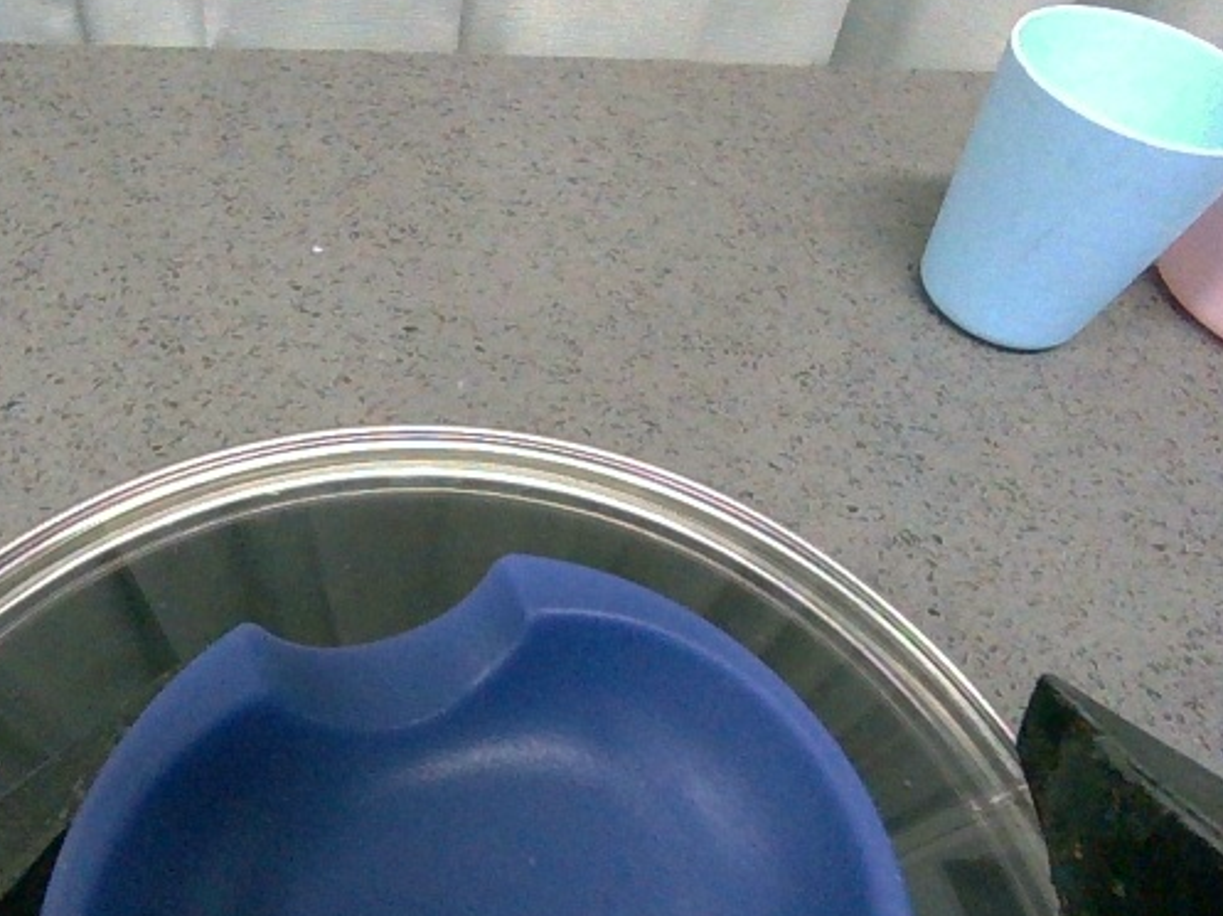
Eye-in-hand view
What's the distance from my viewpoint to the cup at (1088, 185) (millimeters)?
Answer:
269 millimeters
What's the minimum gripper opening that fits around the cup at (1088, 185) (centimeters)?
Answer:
6.4 centimeters
